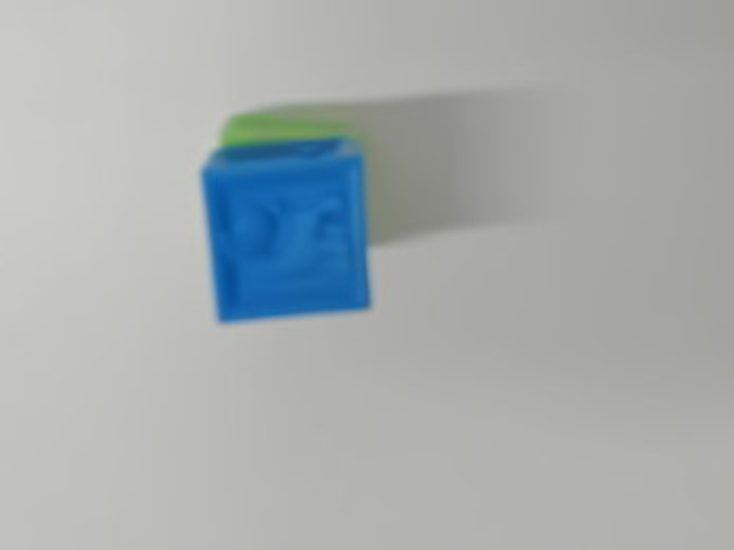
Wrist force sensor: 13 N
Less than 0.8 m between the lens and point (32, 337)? yes
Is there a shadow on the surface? Yes, a shadow falls across the surface.
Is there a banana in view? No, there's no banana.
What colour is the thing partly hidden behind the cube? The part that shows is light green.
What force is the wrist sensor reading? 13 N
